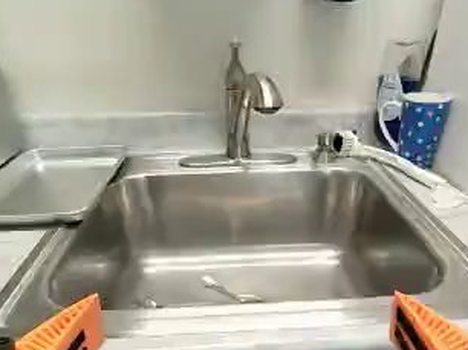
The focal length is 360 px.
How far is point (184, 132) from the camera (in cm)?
86.6
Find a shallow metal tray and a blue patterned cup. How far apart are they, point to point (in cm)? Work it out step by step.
Shallow metal tray: at (48, 184), depth ~ 72.5 cm
Blue patterned cup: at (424, 107), depth ~ 71.3 cm
Offset in the image plane ~ 75.9 cm
Depth offset = 72.5 - 71.3 = 1.2 cm
Distance = sqrt(offset in the image plane**2 + depth offset**2) = sqrt(75.9**2 + 1.2**2) = 75.9 cm
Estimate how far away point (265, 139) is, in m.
0.88
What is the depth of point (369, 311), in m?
0.43
